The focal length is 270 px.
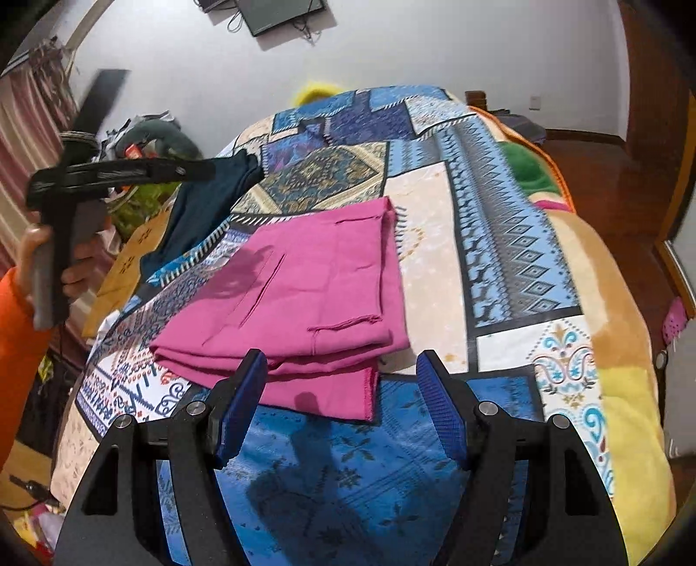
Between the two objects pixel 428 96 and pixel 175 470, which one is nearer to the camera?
pixel 175 470

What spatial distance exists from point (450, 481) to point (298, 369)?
0.351 ft

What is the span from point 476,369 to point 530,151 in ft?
1.05

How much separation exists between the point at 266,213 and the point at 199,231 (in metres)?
0.11

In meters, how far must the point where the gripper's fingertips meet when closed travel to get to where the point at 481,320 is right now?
0.11

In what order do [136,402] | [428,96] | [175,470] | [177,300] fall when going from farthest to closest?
[428,96] → [177,300] → [136,402] → [175,470]

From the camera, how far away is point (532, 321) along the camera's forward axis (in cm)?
14.5

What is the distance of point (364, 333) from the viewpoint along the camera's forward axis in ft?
0.46

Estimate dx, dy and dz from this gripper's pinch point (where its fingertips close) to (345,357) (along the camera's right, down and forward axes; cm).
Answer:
(0.2, 0.1, 1.5)

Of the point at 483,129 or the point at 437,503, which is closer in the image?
the point at 437,503

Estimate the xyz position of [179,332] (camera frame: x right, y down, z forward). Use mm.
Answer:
(-121, 33, 176)

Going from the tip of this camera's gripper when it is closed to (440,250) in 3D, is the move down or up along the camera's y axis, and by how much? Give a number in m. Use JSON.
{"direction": "up", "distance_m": 0.070}

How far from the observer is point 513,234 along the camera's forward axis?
0.607 feet

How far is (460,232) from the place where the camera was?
22.5 cm

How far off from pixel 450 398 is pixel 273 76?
163.5 centimetres

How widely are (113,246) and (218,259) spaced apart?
1765 millimetres

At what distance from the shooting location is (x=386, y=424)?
13.9 cm

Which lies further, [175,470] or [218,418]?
[218,418]

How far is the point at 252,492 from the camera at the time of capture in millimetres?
103

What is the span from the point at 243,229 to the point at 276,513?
1.188ft

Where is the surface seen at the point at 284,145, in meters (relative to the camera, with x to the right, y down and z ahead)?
(-0.147, -0.378, 0.630)

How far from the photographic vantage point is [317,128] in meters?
0.59

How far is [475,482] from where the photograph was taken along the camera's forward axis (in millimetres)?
45

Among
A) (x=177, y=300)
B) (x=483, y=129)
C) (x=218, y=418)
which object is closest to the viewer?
(x=218, y=418)

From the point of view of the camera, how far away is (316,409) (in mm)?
139

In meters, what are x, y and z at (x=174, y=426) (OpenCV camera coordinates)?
(-0.049, 0.041, 0.061)

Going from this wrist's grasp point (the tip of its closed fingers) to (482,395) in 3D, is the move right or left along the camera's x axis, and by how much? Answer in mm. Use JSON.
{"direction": "right", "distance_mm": 82}
